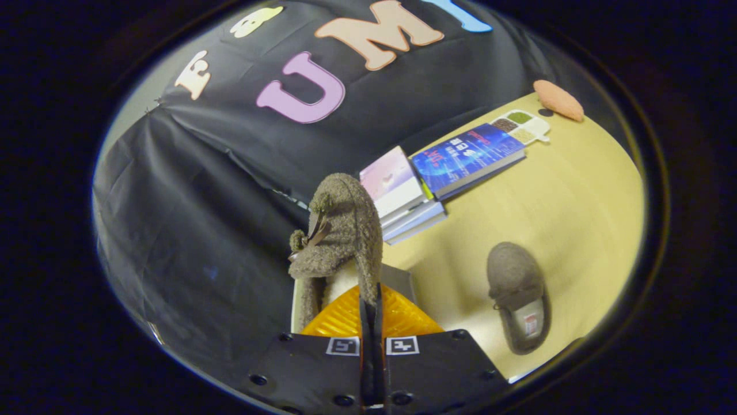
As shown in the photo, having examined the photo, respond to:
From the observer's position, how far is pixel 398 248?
450 millimetres

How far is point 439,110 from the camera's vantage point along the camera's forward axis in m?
0.623

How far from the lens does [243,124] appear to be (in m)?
0.595

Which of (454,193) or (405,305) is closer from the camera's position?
(405,305)

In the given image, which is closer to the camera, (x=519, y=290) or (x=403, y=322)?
(x=403, y=322)

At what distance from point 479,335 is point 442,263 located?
0.609 feet

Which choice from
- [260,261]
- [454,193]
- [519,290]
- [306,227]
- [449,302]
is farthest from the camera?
[306,227]

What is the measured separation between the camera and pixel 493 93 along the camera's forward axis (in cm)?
51.4

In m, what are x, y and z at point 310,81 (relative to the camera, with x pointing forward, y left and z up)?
(0.500, 0.235, 0.568)

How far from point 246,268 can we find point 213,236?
7.92 inches

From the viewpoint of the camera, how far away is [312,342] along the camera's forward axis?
0.061 m

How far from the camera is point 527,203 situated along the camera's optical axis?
0.282 metres

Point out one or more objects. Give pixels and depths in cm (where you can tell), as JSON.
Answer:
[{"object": "fuzzy grey-brown slipper", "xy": [339, 230]}, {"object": "small divided tray", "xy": [523, 126]}, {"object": "blue book", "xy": [470, 159], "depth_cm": 37.5}]

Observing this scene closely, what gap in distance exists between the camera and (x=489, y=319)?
224 millimetres

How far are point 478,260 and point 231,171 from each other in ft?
3.358

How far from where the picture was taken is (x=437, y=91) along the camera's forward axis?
1.806 feet

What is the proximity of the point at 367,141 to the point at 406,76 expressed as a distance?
0.356 m

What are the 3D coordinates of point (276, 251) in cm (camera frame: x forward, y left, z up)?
(72.5, 41.7, -18.0)
